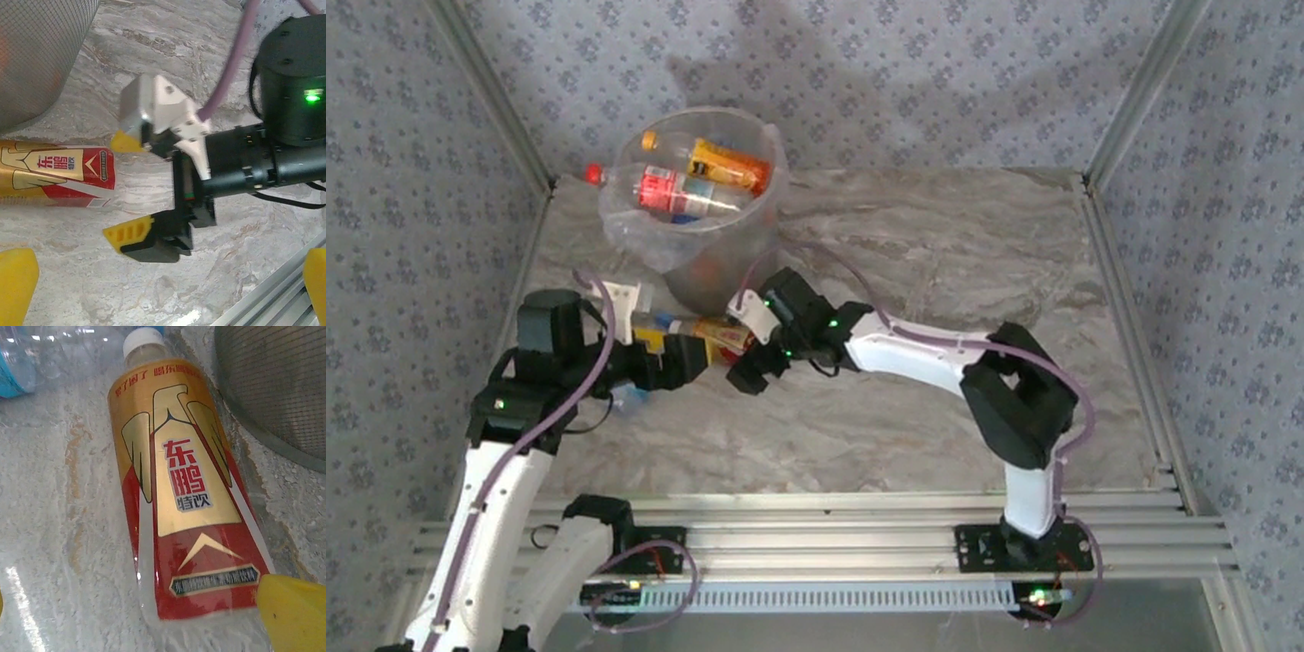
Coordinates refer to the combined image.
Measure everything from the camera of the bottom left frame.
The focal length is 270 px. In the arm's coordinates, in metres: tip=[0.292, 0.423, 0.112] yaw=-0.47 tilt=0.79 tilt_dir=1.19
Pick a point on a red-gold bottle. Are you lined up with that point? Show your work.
Red-gold bottle: at (187, 496)
Spot straight below the gripper: (136, 588)
Gap right in the image ~ 0.026 m
Gap up in the image ~ 0.039 m
Image right, in the arm's axes = (cos(yaw), sin(yaw)) = (cos(-0.47), sin(-0.47)) = (0.892, -0.453)
Image up, in the arm's axes = (-sin(yaw), cos(yaw)) = (0.453, 0.892)
Move = gap right * image right + gap up * image up = 0.026 * (0.892, -0.453) + 0.039 * (0.453, 0.892) = (0.041, 0.023) m
New position = tip + move = (0.292, 0.423) + (0.041, 0.023) = (0.333, 0.446) m
Length of the move = sqrt(0.041**2 + 0.023**2) = 0.047 m
Lined up (within 0.02 m)? 0.047 >= 0.02, so no
